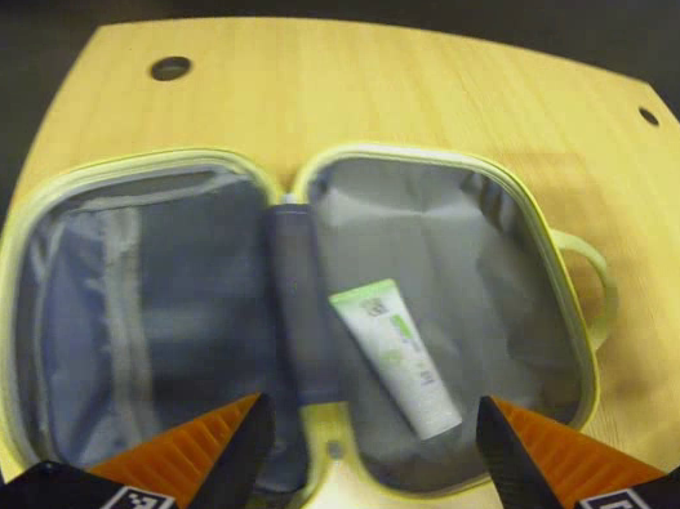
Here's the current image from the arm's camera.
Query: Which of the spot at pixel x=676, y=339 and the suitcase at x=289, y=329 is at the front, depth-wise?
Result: The suitcase at x=289, y=329.
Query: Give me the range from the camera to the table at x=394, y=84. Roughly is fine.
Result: 51 centimeters.
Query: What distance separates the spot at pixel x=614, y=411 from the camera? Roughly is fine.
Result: 35 centimeters.
